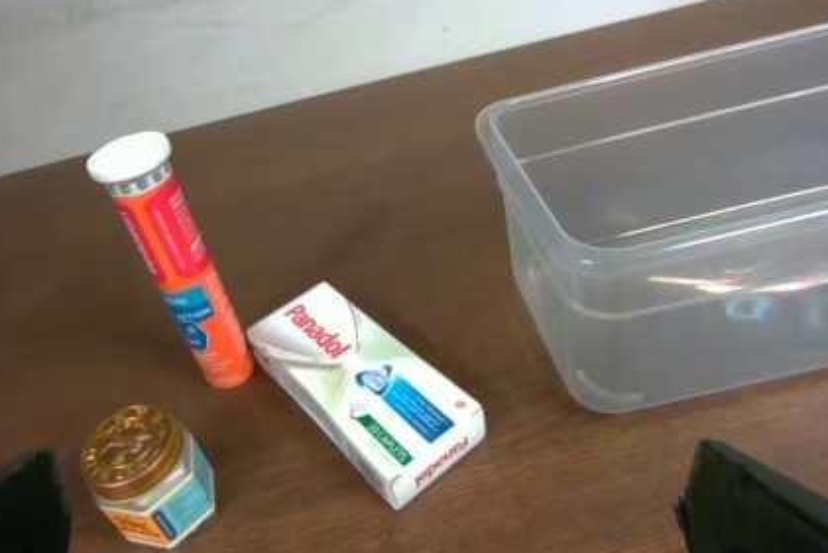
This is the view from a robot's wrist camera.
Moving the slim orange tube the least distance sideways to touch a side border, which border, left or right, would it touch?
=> Left
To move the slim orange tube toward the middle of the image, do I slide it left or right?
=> Right
